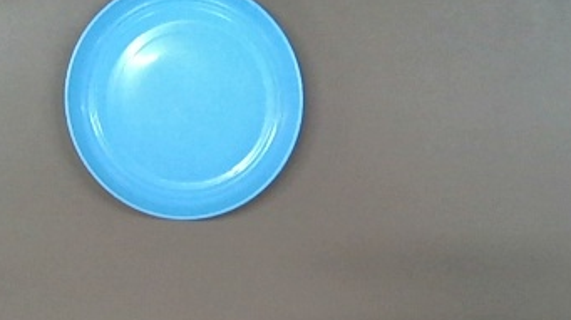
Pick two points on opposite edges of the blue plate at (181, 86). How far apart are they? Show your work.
Real span ≈ 20.1 cm
Opposite edges: (66, 98), (302, 98)
Apparent span = 302 − 66 = 236 px
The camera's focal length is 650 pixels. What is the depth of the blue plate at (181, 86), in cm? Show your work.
Distance = focal length × real span / apparent span = 650 × 20.1 / 236 = 55.4 cm
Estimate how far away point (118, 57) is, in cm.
55.2
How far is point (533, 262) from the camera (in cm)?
59.7
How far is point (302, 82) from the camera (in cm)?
56.5
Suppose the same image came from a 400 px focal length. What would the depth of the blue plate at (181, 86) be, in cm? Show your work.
Distance = focal length × real span / apparent span = 400 × 20.1 / 236 = 34.1 cm
